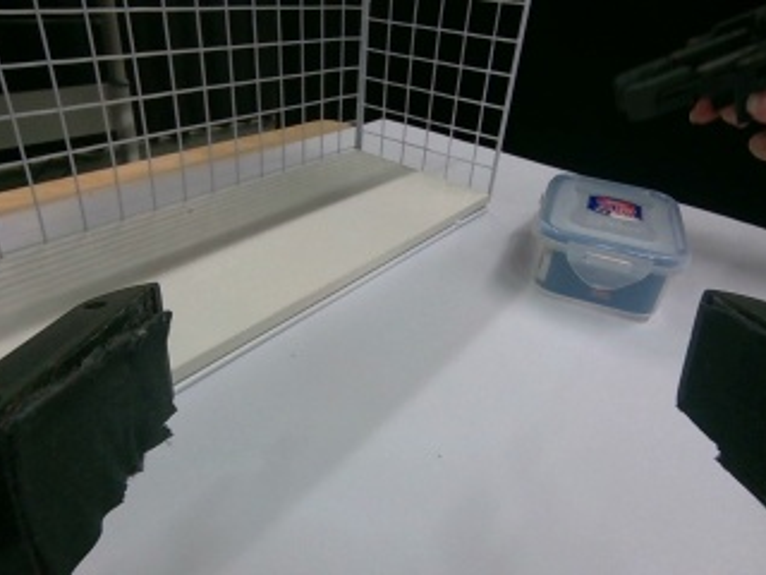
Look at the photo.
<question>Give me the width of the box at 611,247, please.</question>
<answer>My estimate is 91 mm.</answer>
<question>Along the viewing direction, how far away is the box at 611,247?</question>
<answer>The depth is 318 mm.</answer>
